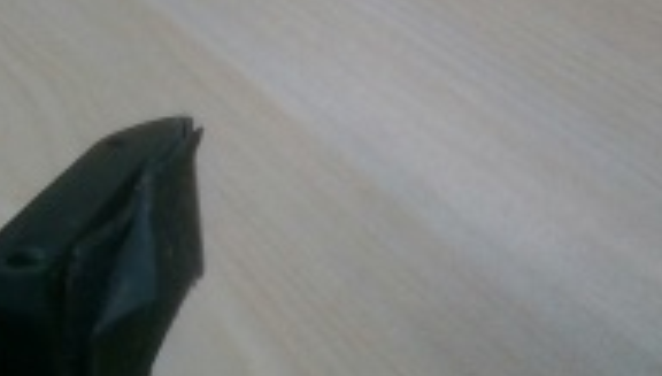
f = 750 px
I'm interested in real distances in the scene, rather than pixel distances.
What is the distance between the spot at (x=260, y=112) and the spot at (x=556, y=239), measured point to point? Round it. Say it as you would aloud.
Seven centimetres

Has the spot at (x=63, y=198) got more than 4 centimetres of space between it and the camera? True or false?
True

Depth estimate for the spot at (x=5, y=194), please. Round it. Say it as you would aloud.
Eighteen centimetres

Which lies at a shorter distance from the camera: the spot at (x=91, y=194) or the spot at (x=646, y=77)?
The spot at (x=91, y=194)

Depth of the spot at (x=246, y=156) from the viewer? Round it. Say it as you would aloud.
Seventeen centimetres

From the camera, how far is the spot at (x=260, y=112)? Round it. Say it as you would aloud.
Seventeen centimetres

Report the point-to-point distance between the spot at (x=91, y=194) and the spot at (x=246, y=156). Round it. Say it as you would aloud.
Nine centimetres

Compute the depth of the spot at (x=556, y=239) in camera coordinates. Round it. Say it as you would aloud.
Fourteen centimetres

